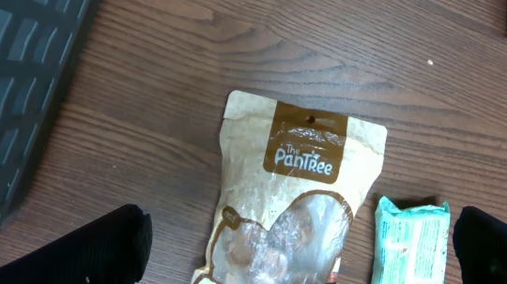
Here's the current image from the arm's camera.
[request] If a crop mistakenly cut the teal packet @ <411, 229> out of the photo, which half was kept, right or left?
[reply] left
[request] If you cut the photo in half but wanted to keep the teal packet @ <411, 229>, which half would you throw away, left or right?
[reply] left
